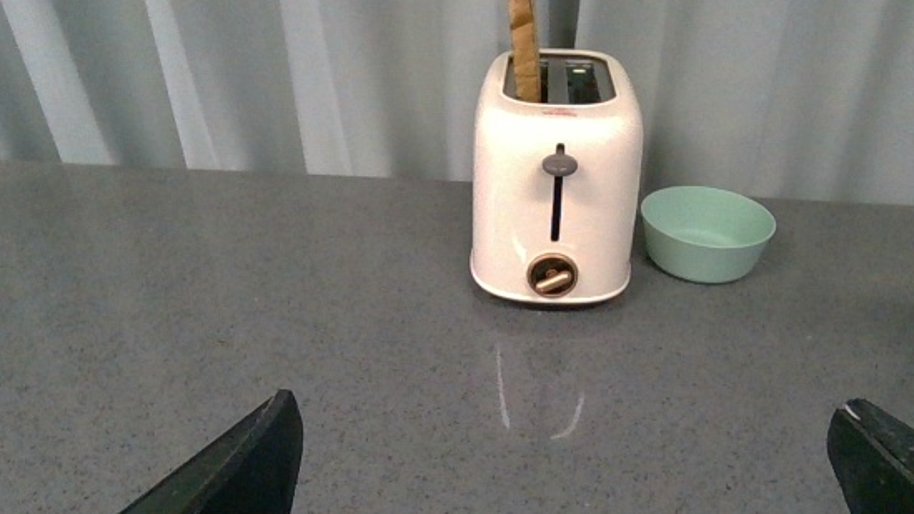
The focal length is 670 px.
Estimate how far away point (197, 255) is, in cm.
62.9
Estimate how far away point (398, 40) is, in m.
0.712
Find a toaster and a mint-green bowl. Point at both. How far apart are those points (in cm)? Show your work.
Toaster: pixel (558, 160), depth ≈ 46.0 cm
Mint-green bowl: pixel (728, 223), depth ≈ 65.1 cm
Gap in the image plane ≈ 18.6 cm
Depth gap = 65.1 − 46.0 = 19.1 cm
Total distance = √(gap in the image plane² + depth gap²) = √(18.6² + 19.1²) = 26.7 cm
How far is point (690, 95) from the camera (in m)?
0.707
